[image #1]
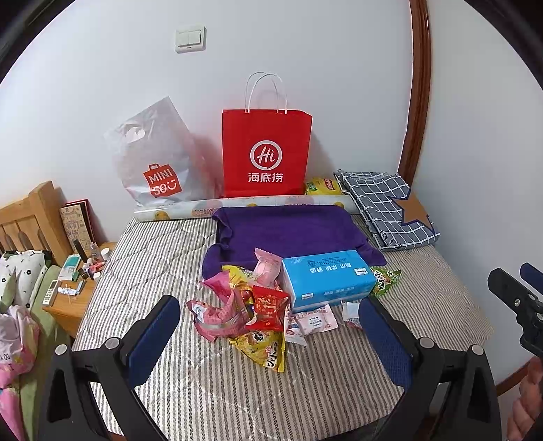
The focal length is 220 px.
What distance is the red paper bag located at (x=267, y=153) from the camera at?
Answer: 21.8 in
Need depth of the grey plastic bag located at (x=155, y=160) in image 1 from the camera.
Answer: 18.3 in
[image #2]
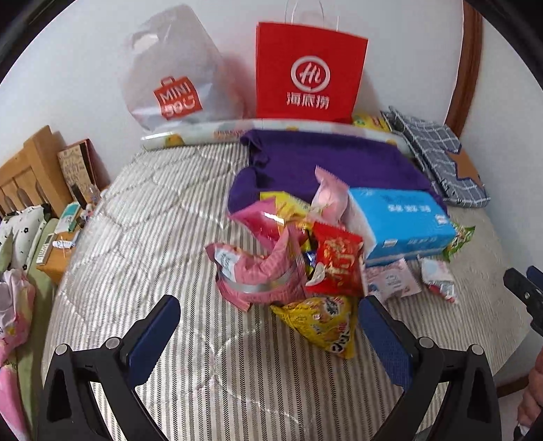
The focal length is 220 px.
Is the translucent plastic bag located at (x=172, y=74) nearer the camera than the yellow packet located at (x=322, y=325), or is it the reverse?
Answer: the yellow packet
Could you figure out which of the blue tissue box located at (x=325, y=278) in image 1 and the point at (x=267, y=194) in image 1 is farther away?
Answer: the point at (x=267, y=194) in image 1
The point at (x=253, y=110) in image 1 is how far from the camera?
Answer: 20.2 in
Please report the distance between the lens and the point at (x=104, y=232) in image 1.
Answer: 27.6 in
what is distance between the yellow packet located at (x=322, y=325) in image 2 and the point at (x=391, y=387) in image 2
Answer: 4.6 in
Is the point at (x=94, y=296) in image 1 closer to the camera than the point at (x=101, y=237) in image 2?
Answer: no
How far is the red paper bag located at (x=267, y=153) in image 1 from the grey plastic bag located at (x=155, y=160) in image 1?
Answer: 11.5 in
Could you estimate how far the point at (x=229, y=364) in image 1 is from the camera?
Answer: 9.9 in
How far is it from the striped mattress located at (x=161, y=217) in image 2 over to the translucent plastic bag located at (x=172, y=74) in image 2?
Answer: 11.4 in
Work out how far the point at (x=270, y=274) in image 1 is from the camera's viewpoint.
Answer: 13.0 in
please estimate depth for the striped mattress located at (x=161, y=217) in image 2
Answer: 11.0 in
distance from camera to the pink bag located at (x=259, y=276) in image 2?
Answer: 6.4 in
